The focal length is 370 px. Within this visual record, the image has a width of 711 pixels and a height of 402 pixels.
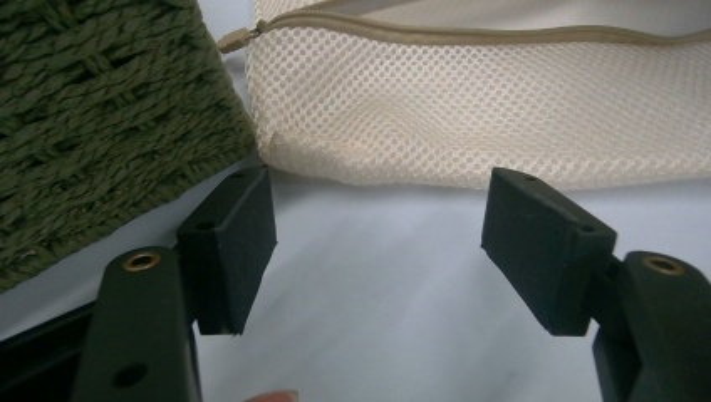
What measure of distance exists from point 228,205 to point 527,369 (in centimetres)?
10.0

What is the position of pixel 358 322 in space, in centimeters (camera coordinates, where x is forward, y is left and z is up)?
(11.7, -0.1, -3.9)

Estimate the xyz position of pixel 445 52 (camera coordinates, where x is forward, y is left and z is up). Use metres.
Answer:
(0.161, -0.040, 0.066)

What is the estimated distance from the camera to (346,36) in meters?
0.15

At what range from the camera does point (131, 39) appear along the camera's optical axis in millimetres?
89

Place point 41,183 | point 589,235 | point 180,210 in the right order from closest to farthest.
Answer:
point 589,235
point 41,183
point 180,210

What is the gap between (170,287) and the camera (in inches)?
2.54

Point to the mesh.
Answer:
[470,109]

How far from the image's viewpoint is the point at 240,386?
0.356ft

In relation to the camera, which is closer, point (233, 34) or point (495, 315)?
point (495, 315)

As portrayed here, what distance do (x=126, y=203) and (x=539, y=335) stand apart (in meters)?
0.14

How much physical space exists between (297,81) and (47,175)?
0.09 meters

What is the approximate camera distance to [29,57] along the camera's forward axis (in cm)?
7.9

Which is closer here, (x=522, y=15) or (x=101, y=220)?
(x=101, y=220)

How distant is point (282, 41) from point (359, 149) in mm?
56

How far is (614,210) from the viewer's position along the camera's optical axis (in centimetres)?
13.6

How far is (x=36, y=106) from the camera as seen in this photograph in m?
0.09

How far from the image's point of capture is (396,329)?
116 millimetres
